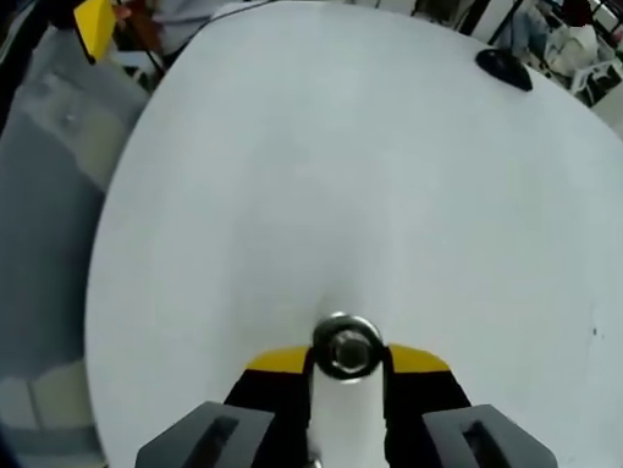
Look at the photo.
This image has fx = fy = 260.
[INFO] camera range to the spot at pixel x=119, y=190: 8 inches.
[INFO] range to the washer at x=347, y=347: 4 inches.
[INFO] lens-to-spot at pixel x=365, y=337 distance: 4 inches.
